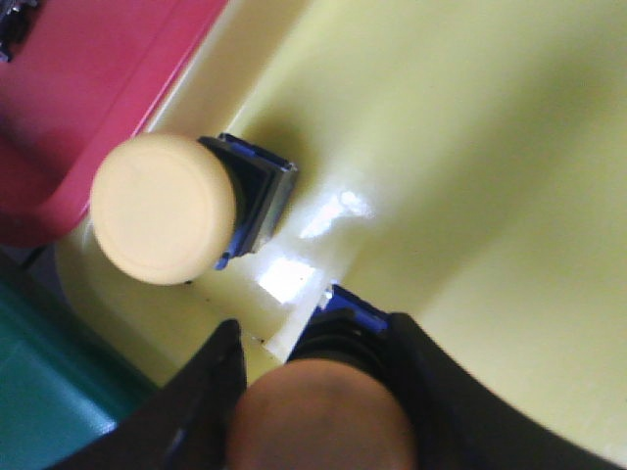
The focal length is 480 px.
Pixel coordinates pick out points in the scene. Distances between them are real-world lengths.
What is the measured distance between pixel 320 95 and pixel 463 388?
5.29 inches

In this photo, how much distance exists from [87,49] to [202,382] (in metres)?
0.171

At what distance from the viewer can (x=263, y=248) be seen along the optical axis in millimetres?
200

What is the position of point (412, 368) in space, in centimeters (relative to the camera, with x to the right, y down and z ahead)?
(1.9, 2.7, 9.0)

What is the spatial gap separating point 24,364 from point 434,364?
123mm

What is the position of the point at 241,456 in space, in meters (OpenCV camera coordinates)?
(-0.012, 0.040, 0.084)

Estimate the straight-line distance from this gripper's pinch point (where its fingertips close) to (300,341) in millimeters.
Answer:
8

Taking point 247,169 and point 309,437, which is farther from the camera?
point 247,169

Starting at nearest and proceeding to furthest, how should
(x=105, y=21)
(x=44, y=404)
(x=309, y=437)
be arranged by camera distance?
(x=309, y=437), (x=44, y=404), (x=105, y=21)

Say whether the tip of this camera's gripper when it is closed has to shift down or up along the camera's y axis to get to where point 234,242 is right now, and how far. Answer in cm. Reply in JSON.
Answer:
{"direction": "up", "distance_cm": 2.6}

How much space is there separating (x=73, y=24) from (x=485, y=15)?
0.537ft

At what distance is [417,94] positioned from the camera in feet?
0.595

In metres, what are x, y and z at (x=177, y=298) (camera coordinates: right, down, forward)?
(-0.055, 0.031, 0.202)

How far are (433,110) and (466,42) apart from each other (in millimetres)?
26

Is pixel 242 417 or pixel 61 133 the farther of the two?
pixel 61 133

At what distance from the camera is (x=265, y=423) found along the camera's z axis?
86mm

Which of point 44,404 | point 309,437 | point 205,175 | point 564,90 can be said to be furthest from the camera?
point 564,90

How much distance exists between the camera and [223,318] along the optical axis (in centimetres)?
20.5

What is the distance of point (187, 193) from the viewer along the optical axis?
120 millimetres

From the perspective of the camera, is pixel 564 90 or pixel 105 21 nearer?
pixel 564 90

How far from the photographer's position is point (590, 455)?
2.41 inches

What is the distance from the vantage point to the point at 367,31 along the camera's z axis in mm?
182

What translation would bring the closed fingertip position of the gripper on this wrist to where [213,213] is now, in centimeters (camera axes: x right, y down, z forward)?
(-2.7, -3.4, 0.3)

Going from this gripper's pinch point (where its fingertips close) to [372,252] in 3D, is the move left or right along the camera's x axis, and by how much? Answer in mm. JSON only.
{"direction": "right", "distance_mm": 22}

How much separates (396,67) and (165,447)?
0.509 ft

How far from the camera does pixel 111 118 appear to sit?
170 millimetres

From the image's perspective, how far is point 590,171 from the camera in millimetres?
173
